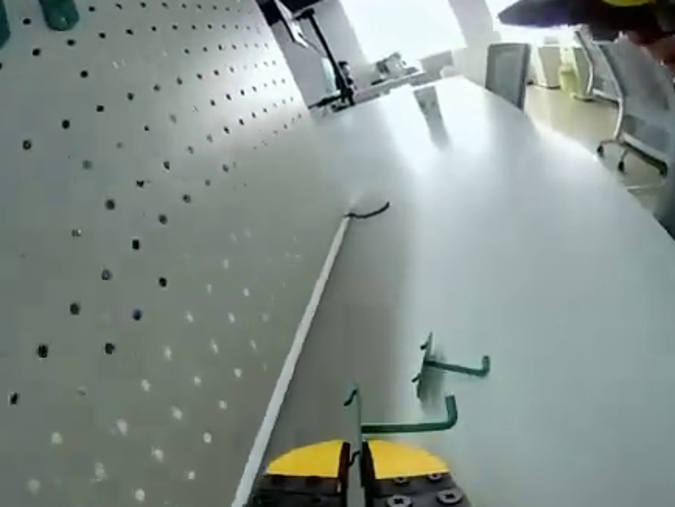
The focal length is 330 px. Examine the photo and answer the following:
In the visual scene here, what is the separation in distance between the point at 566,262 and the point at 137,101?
32.8 centimetres

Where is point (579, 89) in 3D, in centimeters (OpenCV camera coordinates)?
(310.8, -227.8, 306.2)

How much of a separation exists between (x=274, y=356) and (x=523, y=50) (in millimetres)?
935

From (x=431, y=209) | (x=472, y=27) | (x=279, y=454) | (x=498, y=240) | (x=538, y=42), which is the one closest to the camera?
(x=279, y=454)

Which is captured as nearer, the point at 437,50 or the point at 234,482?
the point at 234,482

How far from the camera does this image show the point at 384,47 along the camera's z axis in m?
4.606

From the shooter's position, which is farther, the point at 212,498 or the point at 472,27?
the point at 472,27

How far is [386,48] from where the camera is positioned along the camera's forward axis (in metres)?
4.615

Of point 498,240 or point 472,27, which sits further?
point 472,27

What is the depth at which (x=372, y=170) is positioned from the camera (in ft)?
1.977

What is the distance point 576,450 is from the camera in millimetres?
111

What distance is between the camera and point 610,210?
0.798ft

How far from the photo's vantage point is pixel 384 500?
0.061m

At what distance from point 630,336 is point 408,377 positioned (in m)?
0.156

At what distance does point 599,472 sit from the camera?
94 millimetres

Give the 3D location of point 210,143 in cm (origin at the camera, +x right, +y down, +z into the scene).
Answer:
(-9.2, -8.1, 21.9)

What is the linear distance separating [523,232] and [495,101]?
693 mm

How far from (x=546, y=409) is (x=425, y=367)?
8.3cm

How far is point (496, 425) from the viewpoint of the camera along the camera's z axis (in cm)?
14.7

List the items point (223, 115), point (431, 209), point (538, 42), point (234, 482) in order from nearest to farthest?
point (234, 482) < point (223, 115) < point (431, 209) < point (538, 42)

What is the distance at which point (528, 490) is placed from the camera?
0.356 ft

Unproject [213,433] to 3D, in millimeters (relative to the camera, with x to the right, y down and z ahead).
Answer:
(-75, 104, 164)

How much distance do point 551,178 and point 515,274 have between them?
0.192 metres
